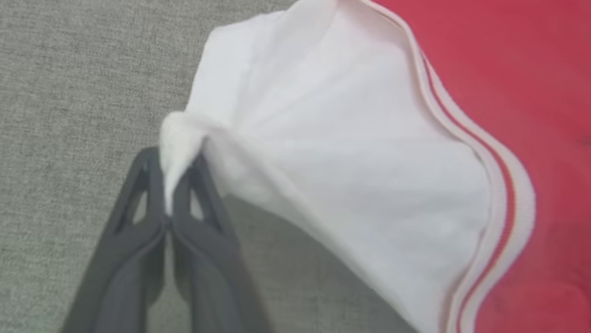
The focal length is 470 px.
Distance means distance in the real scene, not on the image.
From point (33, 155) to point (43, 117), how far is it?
0.050ft

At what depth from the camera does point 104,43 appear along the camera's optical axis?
0.570ft

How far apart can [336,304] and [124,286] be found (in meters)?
0.11

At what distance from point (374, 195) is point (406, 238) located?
1.8 cm

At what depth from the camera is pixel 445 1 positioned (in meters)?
0.25

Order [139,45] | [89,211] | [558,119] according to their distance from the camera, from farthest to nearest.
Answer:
1. [558,119]
2. [139,45]
3. [89,211]

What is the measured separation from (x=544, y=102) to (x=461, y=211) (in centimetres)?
10.6

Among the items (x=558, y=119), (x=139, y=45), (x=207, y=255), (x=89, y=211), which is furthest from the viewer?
(x=558, y=119)

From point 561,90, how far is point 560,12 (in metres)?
0.07

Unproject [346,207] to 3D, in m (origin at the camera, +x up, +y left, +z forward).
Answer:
(-0.012, -0.014, 0.146)

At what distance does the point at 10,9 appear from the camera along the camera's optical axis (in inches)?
6.61

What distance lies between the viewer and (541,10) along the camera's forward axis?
0.27 metres

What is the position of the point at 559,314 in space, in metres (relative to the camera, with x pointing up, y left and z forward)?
(-0.050, -0.089, 0.186)

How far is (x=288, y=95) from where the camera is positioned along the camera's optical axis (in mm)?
156

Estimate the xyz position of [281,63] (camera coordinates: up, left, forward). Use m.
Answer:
(0.036, 0.005, 0.164)

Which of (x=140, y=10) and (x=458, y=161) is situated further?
(x=140, y=10)

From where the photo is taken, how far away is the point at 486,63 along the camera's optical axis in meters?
0.24

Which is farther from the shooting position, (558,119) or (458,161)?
(558,119)

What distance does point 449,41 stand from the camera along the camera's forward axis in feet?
0.77

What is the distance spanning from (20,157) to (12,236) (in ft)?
0.09

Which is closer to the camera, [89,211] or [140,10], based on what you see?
[89,211]

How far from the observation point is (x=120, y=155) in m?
0.16

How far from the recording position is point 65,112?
0.16 meters
